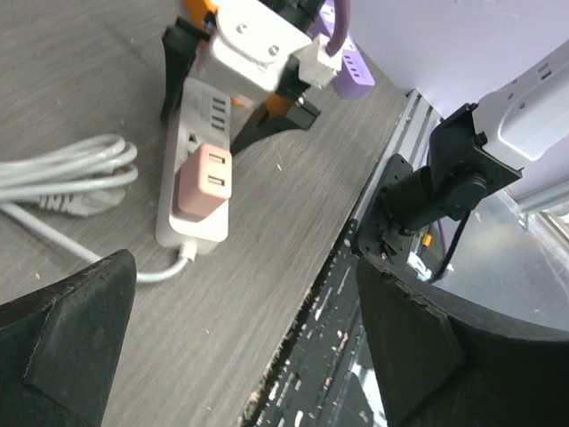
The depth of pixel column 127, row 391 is 238 mm.
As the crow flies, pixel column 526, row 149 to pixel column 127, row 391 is 376 mm.
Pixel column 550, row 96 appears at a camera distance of 324 mm.
